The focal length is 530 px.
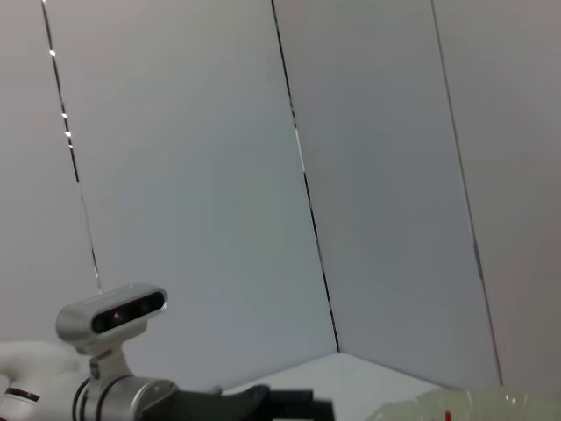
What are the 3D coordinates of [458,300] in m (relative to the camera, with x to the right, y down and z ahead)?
(0.228, 0.118, 0.708)

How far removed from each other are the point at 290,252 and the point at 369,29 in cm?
42.5

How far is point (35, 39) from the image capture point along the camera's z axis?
2.766 ft

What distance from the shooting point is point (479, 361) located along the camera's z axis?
2.281 feet

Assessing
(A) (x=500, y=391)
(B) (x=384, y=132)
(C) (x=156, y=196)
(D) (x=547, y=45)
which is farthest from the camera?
(C) (x=156, y=196)

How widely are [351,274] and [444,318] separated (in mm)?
226

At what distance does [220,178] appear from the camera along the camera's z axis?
95.1cm

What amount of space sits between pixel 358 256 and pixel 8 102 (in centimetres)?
60.8

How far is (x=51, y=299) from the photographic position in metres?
0.836

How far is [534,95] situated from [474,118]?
84mm

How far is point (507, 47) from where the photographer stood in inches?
22.32

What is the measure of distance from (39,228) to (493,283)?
66.4 centimetres

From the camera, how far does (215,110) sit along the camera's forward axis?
3.119 feet

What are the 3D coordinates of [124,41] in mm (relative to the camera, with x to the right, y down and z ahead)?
(-271, -284, 895)

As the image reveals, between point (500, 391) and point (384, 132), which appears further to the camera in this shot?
point (384, 132)

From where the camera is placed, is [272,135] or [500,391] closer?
[500,391]

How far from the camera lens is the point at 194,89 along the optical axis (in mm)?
938

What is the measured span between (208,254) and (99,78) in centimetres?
34.5

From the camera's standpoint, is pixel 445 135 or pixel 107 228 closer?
pixel 445 135

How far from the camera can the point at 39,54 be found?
84.4cm

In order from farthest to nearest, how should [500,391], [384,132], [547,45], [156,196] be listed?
[156,196] → [384,132] → [500,391] → [547,45]

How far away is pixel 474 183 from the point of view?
64.2 centimetres

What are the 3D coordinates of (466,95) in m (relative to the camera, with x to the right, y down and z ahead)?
(0.212, -0.137, 0.628)
